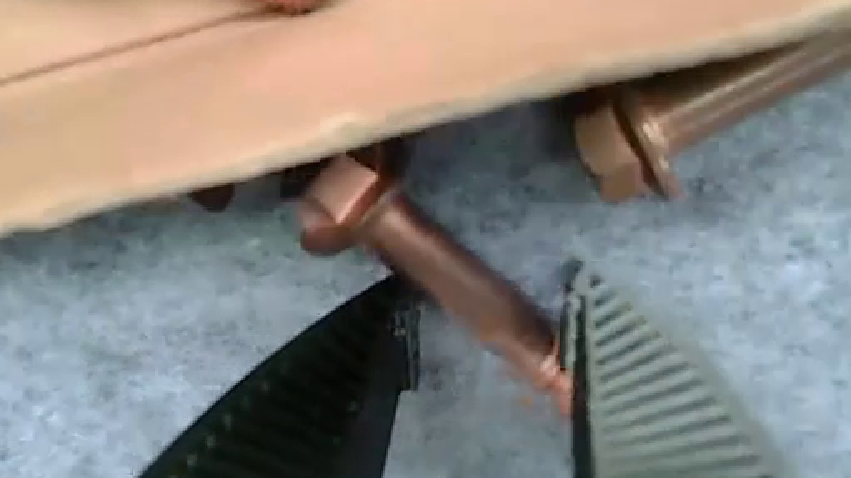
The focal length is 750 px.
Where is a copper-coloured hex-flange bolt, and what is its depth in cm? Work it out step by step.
Location: (355, 205)
Opposite edges: (311, 182), (555, 336)
Size in the image = √((555 - 311)² + (336 - 182)²) = 289 px
Physical size ≈ 4.5 cm
Distance from the camera = focal length × physical size / size in the image = 750 × 4.5 / 289 = 11.7 cm
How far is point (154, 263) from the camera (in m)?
0.119
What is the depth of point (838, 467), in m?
0.132
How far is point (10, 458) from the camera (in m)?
0.142
